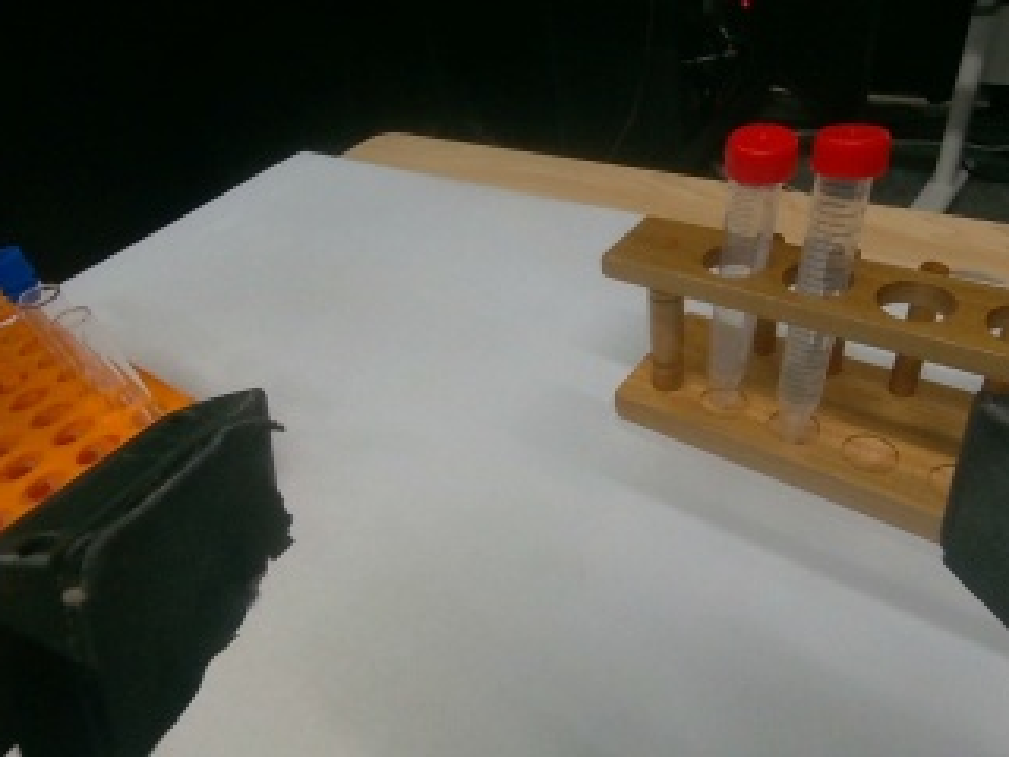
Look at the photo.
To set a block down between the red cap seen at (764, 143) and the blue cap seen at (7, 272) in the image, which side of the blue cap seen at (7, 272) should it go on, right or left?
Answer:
right
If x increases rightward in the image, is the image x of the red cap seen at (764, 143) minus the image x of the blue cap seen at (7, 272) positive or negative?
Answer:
positive
